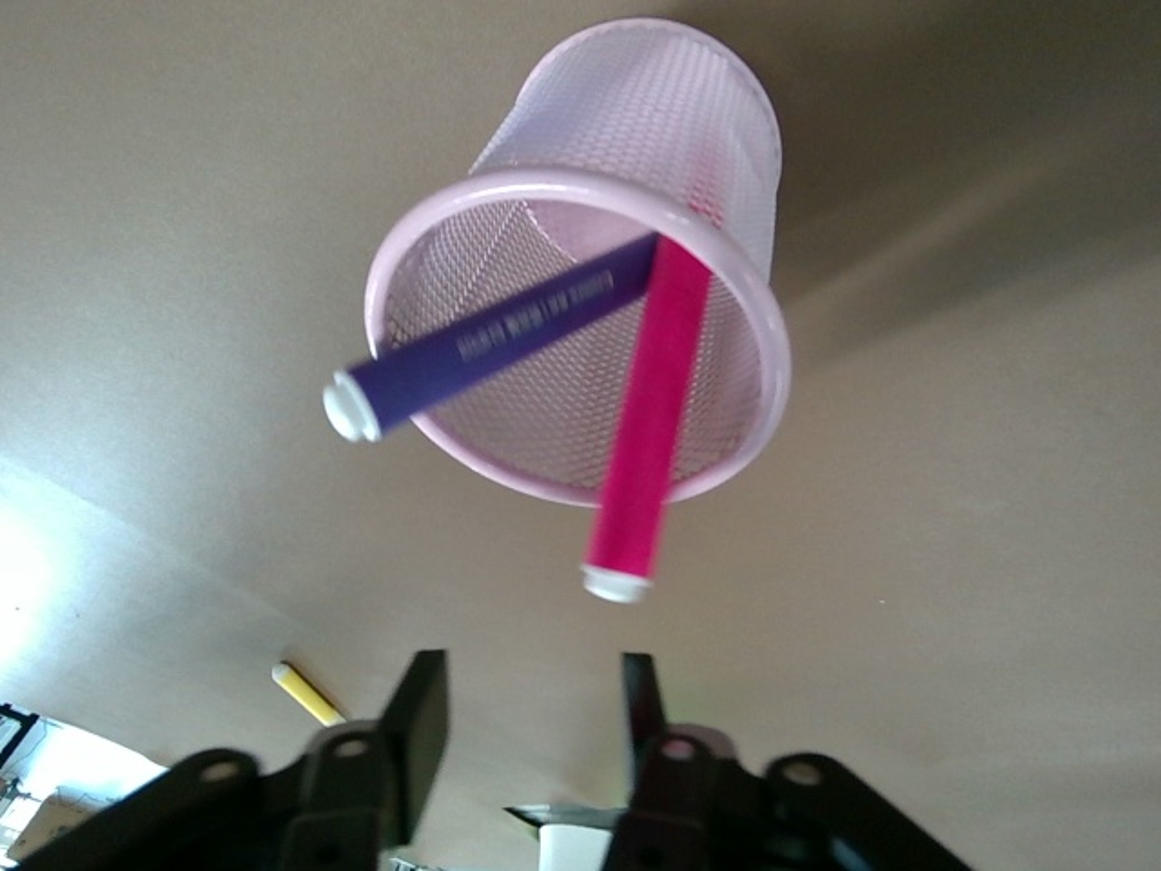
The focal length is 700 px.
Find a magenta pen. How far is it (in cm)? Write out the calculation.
Location: (648, 436)
Opposite edges: (621, 415), (681, 428)
Size in pixels = √((681 - 621)² + (428 - 415)²) = 61 px
Physical size ≈ 1.3 cm
Distance = focal length × physical size / size in pixels = 700 × 1.3 / 61 = 14.9 cm
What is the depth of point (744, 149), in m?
0.164
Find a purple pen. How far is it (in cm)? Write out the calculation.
Location: (508, 331)
Opposite edges: (484, 308), (510, 366)
Size in pixels = √((510 - 484)² + (366 - 308)²) = 64 px
Physical size ≈ 1.3 cm
Distance = focal length × physical size / size in pixels = 700 × 1.3 / 64 = 14.2 cm
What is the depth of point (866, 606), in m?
0.353
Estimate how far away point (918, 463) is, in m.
0.273
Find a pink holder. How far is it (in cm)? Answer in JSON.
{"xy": [677, 100], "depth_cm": 15.2}
